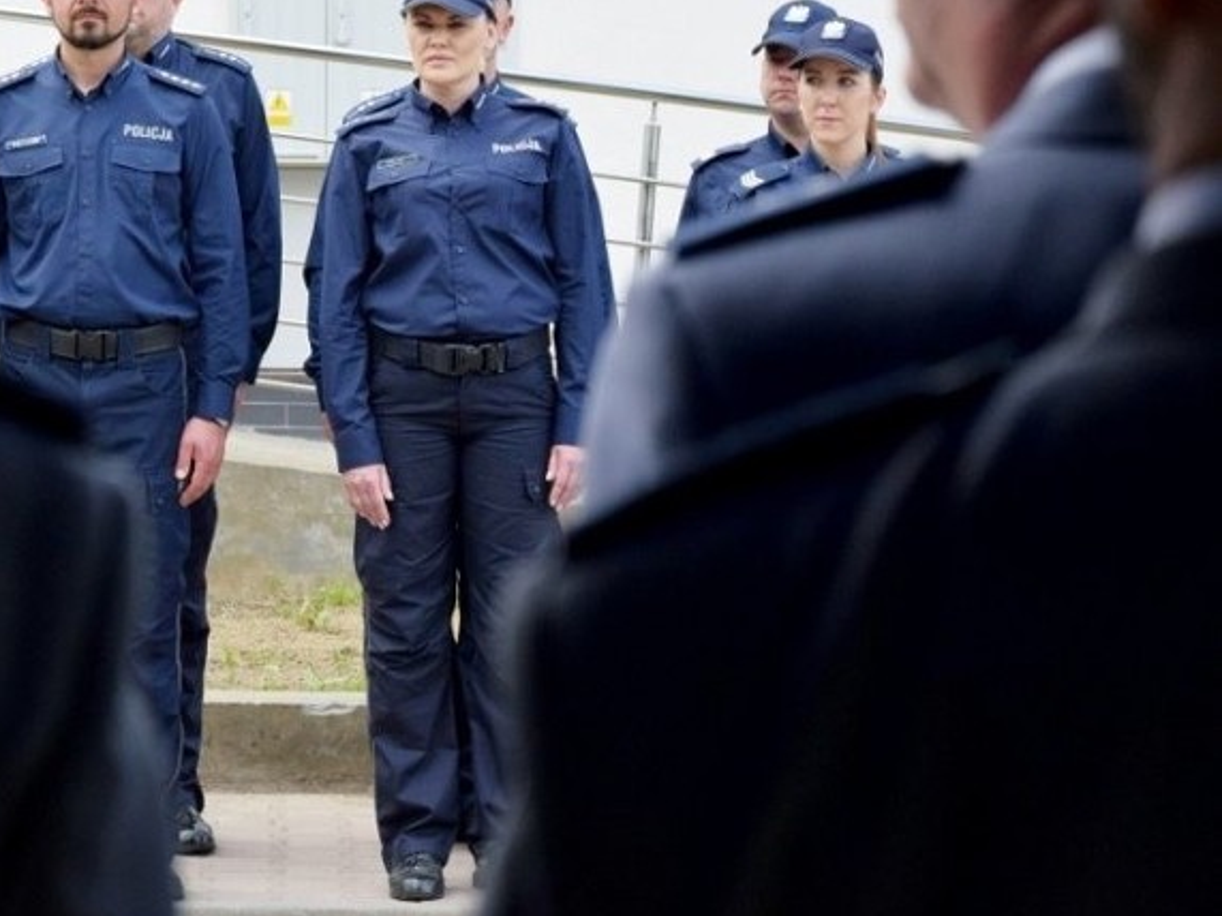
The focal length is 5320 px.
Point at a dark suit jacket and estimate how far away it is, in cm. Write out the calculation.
Position in the image: (865, 283)
Edge pixels: (587, 424), (1135, 150)
Span in pixels = √((1135 - 587)² + (424 - 150)²) = 613 px
Real span ≈ 53.9 cm
Distance = focal length · real span / span in pixels = 5320 · 53.9 / 613 = 467.8 cm
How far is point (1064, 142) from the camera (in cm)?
468.3
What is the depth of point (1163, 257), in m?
4.290
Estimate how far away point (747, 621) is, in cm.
431.8
